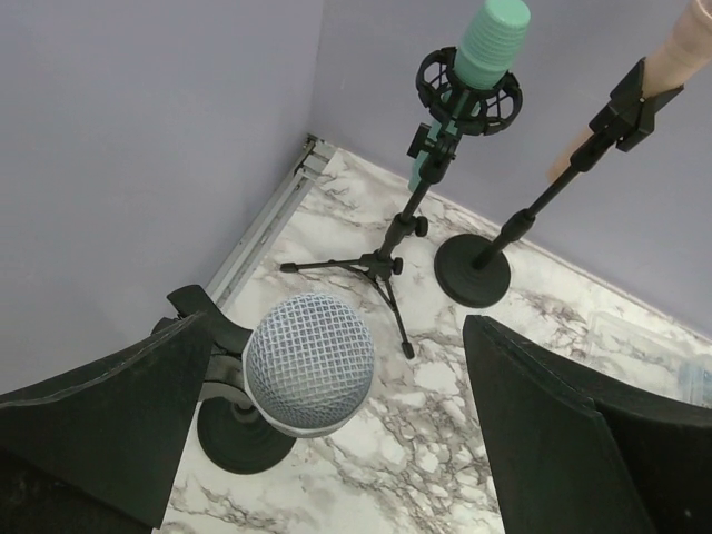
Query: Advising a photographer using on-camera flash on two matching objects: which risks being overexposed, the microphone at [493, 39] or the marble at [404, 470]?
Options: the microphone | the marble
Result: the microphone
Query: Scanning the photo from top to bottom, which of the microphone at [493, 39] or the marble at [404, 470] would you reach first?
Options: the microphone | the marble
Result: the microphone
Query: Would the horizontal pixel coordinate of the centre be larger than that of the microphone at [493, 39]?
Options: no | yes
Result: no
